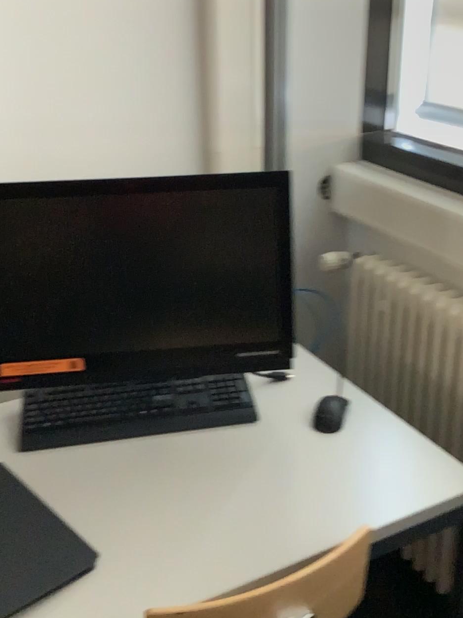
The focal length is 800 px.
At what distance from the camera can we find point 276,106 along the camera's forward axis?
2.00 meters

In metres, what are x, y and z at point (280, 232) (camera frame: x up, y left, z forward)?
(0.14, -0.09, 1.49)

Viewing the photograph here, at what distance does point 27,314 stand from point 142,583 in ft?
1.85

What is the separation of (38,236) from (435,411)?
973mm

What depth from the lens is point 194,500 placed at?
1341 millimetres

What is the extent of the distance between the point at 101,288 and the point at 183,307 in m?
0.16

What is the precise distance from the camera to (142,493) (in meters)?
1.36

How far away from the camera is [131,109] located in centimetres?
183

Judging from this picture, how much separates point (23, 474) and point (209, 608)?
49 centimetres

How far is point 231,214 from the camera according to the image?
57.5 inches

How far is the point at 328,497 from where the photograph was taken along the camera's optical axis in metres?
1.34

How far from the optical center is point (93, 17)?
170 cm

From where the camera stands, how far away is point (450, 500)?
134 centimetres

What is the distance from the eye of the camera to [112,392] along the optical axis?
1.55 m

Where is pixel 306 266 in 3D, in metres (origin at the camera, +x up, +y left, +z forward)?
(0.13, -0.22, 2.33)

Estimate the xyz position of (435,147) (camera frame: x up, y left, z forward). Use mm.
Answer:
(407, -515, 1976)

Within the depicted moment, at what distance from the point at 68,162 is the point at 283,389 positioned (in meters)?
0.70

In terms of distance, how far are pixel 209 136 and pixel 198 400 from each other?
679 millimetres
